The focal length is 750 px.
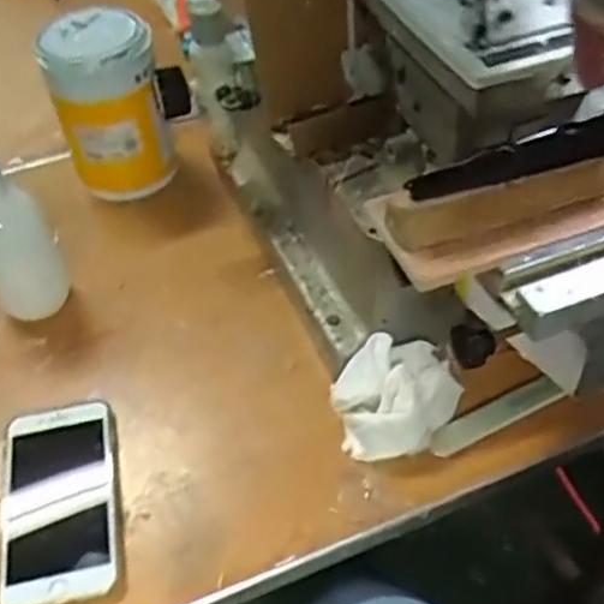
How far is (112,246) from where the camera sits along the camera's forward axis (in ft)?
2.402

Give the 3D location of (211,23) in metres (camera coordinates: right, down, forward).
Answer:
(-0.071, -0.221, 0.612)

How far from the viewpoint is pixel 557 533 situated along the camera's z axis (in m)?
1.153

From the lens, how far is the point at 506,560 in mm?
1157

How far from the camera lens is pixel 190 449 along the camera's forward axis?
56.8cm

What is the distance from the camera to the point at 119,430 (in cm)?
58.2

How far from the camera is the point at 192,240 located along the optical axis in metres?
0.718

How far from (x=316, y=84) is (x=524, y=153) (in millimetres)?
274

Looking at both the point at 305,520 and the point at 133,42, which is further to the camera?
the point at 133,42

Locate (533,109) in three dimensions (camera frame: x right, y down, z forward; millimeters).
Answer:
(139, -115, 456)

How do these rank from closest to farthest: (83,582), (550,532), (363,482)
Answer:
(83,582)
(363,482)
(550,532)

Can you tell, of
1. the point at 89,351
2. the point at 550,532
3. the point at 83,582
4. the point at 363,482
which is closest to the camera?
the point at 83,582

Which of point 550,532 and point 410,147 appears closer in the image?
point 410,147

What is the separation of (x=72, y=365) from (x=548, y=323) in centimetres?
41.6

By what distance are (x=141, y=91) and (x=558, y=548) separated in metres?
0.892

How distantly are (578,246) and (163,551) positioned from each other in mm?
337

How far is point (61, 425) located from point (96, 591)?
5.56 inches

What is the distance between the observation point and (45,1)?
1.073 metres

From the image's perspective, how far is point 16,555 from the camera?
0.504m

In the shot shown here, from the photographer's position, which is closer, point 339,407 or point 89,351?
point 339,407

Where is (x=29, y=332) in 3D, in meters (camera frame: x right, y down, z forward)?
(-0.235, 0.026, 0.657)

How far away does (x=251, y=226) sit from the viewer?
71.5cm

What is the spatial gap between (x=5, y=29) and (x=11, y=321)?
56.5cm
